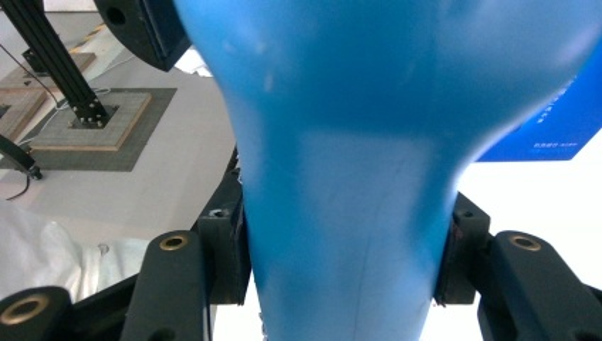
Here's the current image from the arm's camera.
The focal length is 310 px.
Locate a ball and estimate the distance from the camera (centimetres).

I don't see any ball in this image.

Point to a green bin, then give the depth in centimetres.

I can't spot any green bin.

Quick one: depth of the point at [308, 272]? Tell me briefly.

The depth of the point at [308, 272] is 6.8 cm.

Find the distance between the point at [399, 326] and the camera. Tell me briefly.

The point at [399, 326] sits 7.9 cm from the camera.

